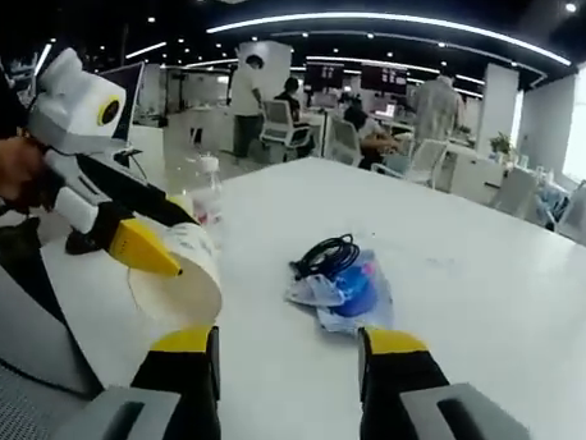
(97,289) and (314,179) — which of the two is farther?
(314,179)

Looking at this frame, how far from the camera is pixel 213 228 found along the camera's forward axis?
1.519ft

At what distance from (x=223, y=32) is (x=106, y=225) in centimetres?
617.7

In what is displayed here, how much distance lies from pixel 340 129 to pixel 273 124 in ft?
2.957

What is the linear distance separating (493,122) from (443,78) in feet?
9.653

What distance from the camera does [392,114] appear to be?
2959 millimetres

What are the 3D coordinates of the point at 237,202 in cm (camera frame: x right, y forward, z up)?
(-15.0, 72.0, 4.7)

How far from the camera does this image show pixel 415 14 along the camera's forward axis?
2.739 m

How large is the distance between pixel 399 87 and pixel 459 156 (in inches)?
41.81

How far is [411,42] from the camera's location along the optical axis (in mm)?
4253

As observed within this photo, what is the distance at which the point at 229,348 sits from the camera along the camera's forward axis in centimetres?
30.7

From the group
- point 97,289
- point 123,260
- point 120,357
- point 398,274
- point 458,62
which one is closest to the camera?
point 123,260

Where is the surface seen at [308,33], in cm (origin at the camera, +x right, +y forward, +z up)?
(35.7, 472.2, 391.8)

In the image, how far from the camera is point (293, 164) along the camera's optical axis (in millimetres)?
1128

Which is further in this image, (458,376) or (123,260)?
(458,376)

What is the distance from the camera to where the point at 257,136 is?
140.86 inches

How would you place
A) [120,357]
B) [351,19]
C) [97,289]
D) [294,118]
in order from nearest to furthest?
[120,357] < [97,289] < [294,118] < [351,19]

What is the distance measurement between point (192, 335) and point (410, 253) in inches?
21.55

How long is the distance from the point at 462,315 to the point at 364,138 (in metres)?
2.269

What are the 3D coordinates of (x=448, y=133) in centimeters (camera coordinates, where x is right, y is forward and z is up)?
(152.3, 223.2, 83.1)

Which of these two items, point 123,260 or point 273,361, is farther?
point 273,361

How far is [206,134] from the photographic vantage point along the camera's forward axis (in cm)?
473.4

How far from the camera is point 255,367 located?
0.286 meters
